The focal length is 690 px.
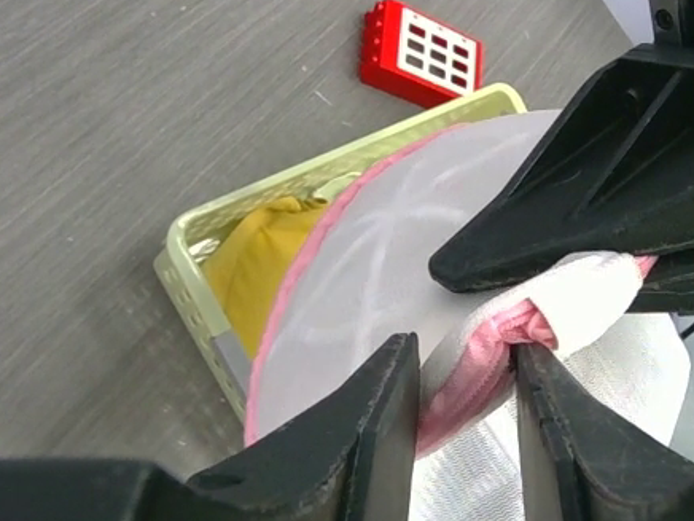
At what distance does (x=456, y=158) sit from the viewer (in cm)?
21.5

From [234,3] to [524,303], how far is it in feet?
1.448

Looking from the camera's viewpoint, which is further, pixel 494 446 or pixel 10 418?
pixel 10 418

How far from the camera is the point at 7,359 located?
1.348 ft

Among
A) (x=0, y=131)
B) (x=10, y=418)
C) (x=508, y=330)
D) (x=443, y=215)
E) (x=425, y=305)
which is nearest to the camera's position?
(x=508, y=330)

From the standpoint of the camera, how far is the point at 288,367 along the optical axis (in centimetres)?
20.1

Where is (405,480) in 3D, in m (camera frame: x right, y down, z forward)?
(0.010, 0.037, 0.117)

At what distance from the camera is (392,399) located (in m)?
0.106

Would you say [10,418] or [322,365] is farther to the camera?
[10,418]

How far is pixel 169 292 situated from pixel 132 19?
0.184 m

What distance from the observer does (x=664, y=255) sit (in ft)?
0.484

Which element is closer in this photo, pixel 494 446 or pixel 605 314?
pixel 605 314

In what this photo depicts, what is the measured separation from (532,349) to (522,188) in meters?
0.061

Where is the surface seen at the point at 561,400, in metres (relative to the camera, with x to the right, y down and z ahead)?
(0.031, 0.020, 0.096)

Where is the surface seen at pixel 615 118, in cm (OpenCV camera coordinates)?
(7.2, -3.9, 17.7)

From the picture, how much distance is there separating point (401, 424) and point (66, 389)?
13.92 inches

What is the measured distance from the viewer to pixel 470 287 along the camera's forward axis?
16.2 centimetres

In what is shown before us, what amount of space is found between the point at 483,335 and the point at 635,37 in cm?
75.3

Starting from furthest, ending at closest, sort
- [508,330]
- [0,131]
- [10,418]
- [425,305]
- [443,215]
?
[0,131] → [10,418] → [443,215] → [425,305] → [508,330]

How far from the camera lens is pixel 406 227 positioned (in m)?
0.202

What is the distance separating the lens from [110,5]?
478mm

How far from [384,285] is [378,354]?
65 mm

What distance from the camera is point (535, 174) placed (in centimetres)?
17.2
